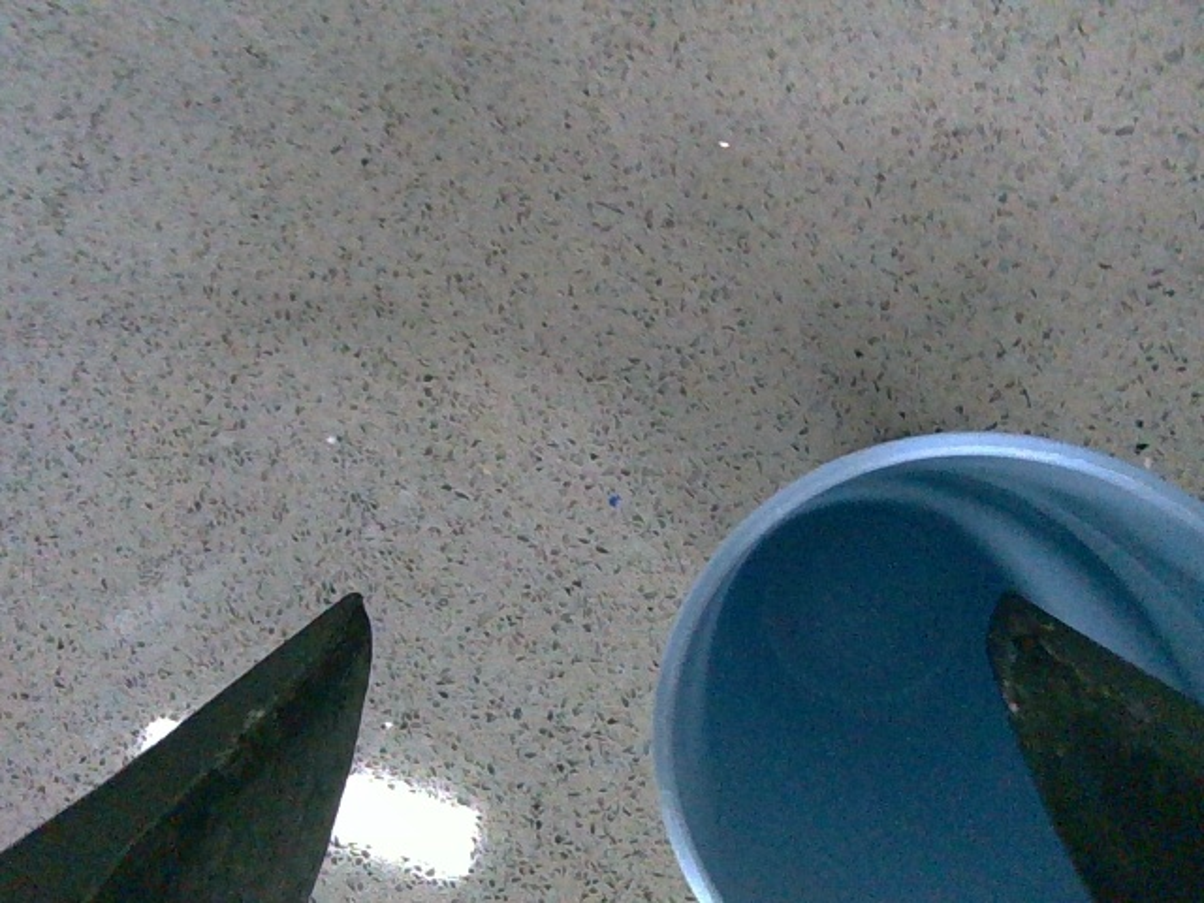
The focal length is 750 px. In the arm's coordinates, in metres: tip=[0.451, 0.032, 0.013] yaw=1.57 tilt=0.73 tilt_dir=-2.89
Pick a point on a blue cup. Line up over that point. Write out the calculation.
Blue cup: pixel (905, 563)
Going straight down, the gripper lands at: (667, 620)
Error right in the image: about 0.049 m
Error up in the image: about 0.013 m
Image right, in the arm's axes = (cos(yaw), sin(yaw)) = (cos(1.57), sin(1.57)) = (0.001, 1.000)
Image up, in the arm's axes = (-sin(yaw), cos(yaw)) = (-1.000, 0.001)
Move = error right * image right + error up * image up = 0.049 * (0.001, 1.000) + 0.013 * (-1.000, 0.001) = (-0.013, 0.049) m
Target = tip + move = (0.451, 0.032) + (-0.013, 0.049) = (0.438, 0.081) m
Length of the move = sqrt((-0.013)^2 + 0.049^2) = 0.051 m
Lined up before the move (within 0.02 m)? 0.051 >= 0.02, so no
